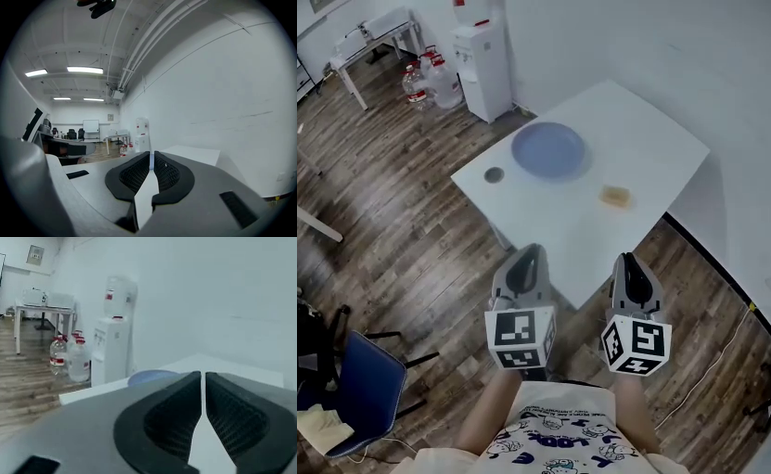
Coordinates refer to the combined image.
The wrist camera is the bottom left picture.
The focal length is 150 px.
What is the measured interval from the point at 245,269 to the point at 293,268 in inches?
13.18

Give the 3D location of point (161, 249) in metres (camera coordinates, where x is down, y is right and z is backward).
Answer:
(-1.022, 0.066, -1.264)

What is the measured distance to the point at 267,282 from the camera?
68.4cm

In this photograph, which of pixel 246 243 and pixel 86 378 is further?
pixel 86 378

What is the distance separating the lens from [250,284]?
0.769 m

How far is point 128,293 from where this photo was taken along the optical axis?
160.1cm

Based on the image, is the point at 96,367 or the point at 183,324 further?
the point at 96,367

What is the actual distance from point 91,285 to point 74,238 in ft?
6.886

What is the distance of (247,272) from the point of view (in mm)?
759

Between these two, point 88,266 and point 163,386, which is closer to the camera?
point 163,386

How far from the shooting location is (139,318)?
161.5 centimetres

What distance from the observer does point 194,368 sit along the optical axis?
2.735 ft

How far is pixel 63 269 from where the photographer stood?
3586 millimetres

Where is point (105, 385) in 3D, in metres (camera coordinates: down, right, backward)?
(0.113, -0.159, -0.618)

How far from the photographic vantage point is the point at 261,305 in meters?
0.754

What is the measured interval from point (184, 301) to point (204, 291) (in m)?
0.203

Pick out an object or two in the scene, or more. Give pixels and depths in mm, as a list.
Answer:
- plate (149, 376): 671 mm

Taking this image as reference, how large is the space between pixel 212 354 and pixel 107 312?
113.6cm
